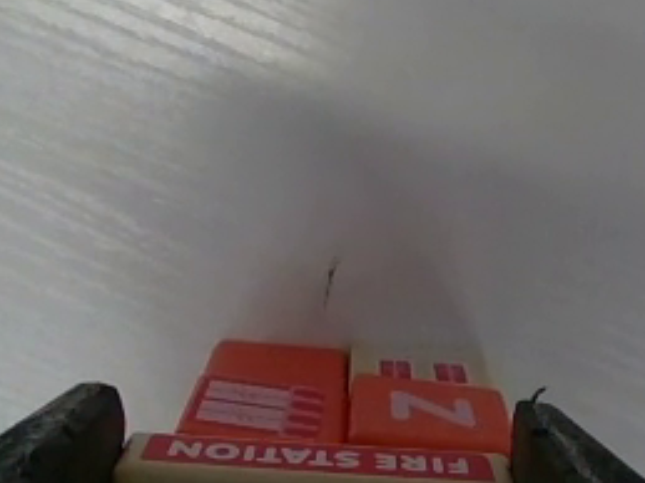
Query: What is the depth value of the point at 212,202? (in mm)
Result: 215
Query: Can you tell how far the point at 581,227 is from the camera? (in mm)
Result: 213
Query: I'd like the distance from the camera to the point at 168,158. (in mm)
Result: 213
